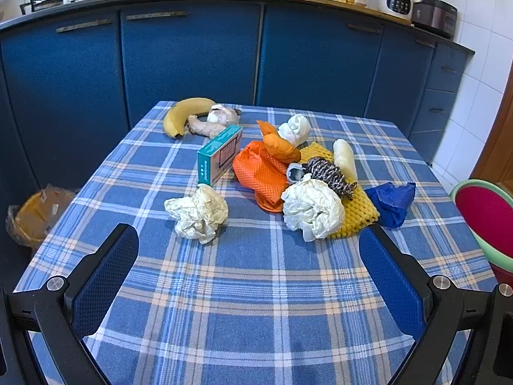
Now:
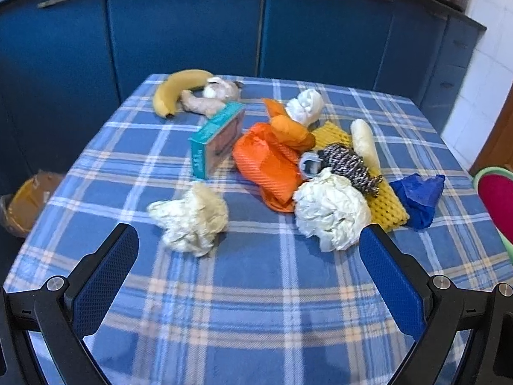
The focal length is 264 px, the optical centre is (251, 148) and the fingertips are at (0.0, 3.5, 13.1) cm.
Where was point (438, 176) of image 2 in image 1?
[409, 184]
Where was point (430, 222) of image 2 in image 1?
[402, 222]
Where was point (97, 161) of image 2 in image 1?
[115, 171]
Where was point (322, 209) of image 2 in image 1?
[303, 204]
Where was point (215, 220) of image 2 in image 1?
[217, 213]
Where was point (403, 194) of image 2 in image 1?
[376, 198]
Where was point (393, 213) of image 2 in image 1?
[365, 211]
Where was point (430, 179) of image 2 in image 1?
[401, 186]
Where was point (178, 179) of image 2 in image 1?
[186, 186]
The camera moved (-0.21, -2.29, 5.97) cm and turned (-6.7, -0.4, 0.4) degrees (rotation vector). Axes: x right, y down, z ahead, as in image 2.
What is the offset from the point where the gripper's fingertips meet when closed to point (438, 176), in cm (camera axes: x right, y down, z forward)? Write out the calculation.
Match in image 1: (409, 184)
Lens distortion: too large to triangulate
Estimated depth: about 25.0 cm
Right of the camera: about 21.8 cm
Down from the camera: about 3.2 cm
From the fingertips = (right, down, depth) - fingertips = (21.8, 3.2, 25.0) - (0.0, 3.5, 13.1) = (21.8, -0.3, 11.9) cm
If I closed now, would that point be between the fingertips? no
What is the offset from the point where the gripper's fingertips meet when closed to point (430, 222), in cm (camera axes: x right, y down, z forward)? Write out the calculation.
Match in image 1: (402, 222)
Lens distortion: too large to triangulate
Estimated depth: about 22.4 cm
Right of the camera: about 19.0 cm
Down from the camera: about 7.8 cm
From the fingertips = (right, down, depth) - fingertips = (19.0, 7.8, 22.4) - (0.0, 3.5, 13.1) = (19.0, 4.3, 9.3) cm
If I closed now, would that point be between the fingertips? no
